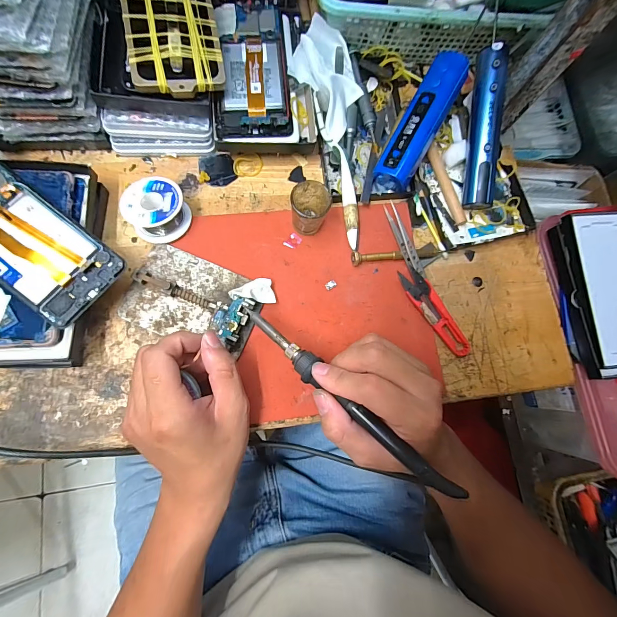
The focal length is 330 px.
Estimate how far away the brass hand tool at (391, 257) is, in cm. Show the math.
Edge pixels: (351, 259), (441, 254)
Actual size parallel to the image plane ≈ 9.1 cm
Size in pixels = √((441 − 351)² + (259 − 254)²) = 90 px
Distance from the camera = focal length × actual size / size in pixels = 330 × 9.1 / 90 = 33.4 cm
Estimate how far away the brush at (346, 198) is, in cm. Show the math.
Edge pixels: (341, 147), (356, 252)
Actual size parallel to the image plane ≈ 10.8 cm
Size in pixels = √((356 − 341)² + (252 − 147)²) = 106 px
Distance from the camera = focal length × actual size / size in pixels = 330 × 10.8 / 106 = 33.6 cm
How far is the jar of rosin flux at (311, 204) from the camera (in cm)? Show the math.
Edge pixels: (310, 179), (310, 235)
Actual size parallel to the image plane ≈ 5.3 cm
Size in pixels = 235 − 179 = 56 px
Distance from the camera = focal length × actual size / size in pixels = 330 × 5.3 / 56 = 31.2 cm
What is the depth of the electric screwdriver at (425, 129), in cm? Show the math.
Edge pixels: (459, 52), (384, 189)
Actual size parallel to the image plane ≈ 15.7 cm
Size in pixels = √((459 − 384)² + (189 − 52)²) = 156 px
Distance from the camera = focal length × actual size / size in pixels = 330 × 15.7 / 156 = 33.2 cm
